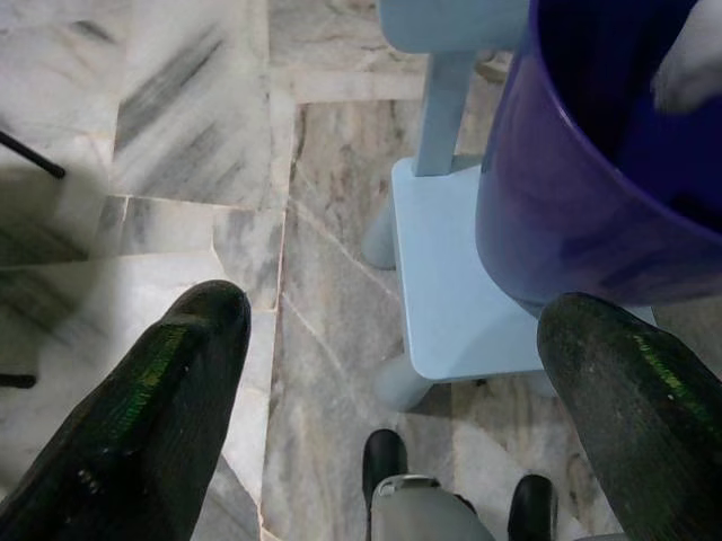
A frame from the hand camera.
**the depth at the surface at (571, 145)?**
Relative to the camera, the surface at (571, 145) sits at a depth of 24.6 cm.

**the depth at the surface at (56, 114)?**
Relative to the camera, the surface at (56, 114) sits at a depth of 90.4 cm.

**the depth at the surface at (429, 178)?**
Relative to the camera, the surface at (429, 178) sits at a depth of 57.2 cm.

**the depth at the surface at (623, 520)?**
Relative to the camera, the surface at (623, 520) sits at a depth of 7.3 cm.

